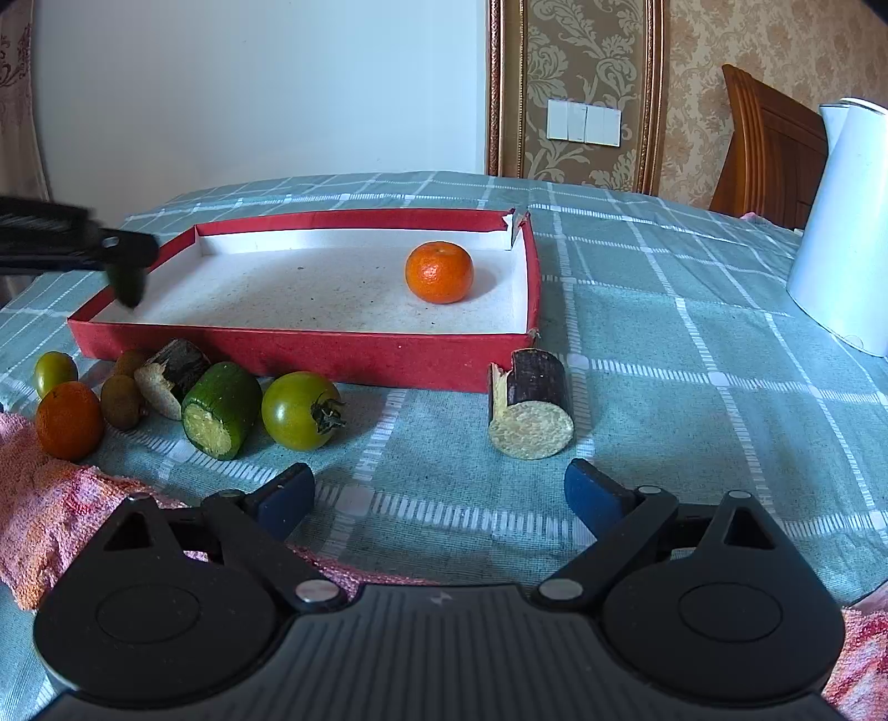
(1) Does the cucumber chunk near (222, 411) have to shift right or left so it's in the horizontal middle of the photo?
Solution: right
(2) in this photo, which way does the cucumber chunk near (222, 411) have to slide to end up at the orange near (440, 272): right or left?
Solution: right
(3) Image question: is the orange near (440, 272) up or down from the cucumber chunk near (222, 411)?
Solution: up
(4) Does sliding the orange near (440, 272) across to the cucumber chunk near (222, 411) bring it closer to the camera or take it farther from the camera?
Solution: closer
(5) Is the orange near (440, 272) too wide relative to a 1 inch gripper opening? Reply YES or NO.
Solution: YES.
